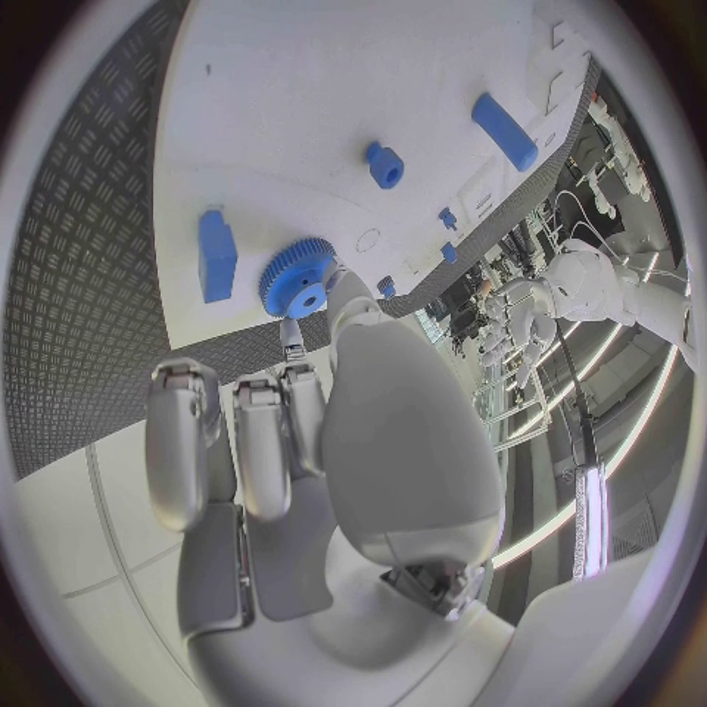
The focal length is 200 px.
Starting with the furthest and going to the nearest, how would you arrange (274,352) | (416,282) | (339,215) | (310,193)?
(416,282), (274,352), (339,215), (310,193)

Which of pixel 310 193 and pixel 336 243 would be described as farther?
pixel 336 243

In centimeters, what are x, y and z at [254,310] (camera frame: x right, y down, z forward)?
(-7.3, -2.7, 14.5)

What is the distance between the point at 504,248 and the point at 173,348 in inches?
38.21

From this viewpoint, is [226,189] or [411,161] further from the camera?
[411,161]

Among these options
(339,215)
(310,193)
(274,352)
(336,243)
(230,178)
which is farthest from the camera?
(274,352)

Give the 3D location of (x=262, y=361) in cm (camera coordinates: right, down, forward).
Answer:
(-11.2, 0.9, 25.0)

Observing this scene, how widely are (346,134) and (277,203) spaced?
0.041 metres

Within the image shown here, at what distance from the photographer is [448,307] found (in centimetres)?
188.3

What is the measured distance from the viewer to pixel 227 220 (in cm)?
7.3

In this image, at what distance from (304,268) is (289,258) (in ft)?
0.037

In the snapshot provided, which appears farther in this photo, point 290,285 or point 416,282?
point 416,282

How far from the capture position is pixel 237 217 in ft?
0.247

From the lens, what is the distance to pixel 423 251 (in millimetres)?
243

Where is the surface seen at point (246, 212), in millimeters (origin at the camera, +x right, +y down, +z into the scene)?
(-46, -52, 76)

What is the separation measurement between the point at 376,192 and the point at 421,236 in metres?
0.119

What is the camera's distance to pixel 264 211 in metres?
0.082

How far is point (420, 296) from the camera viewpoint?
1.713ft

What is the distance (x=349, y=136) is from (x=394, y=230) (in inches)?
4.20

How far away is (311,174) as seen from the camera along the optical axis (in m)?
0.070

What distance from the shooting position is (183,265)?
2.96 inches

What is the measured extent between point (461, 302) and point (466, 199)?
1.967 metres

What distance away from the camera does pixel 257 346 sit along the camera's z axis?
20.4cm
